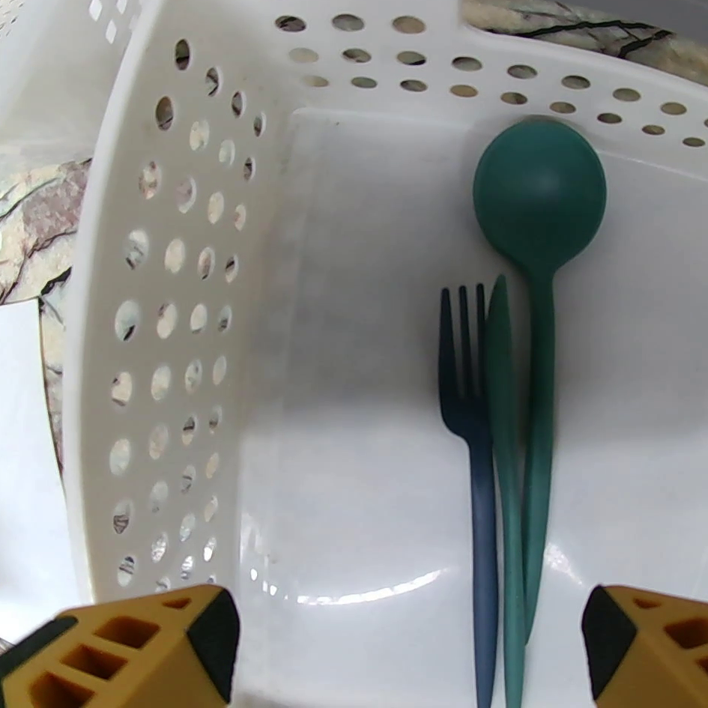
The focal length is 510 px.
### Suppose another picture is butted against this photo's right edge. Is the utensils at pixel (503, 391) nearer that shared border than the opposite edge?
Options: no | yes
yes

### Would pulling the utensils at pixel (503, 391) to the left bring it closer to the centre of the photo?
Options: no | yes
yes

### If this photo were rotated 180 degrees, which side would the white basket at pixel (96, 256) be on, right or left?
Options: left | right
right

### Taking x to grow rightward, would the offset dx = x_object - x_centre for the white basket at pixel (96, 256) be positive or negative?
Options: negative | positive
negative

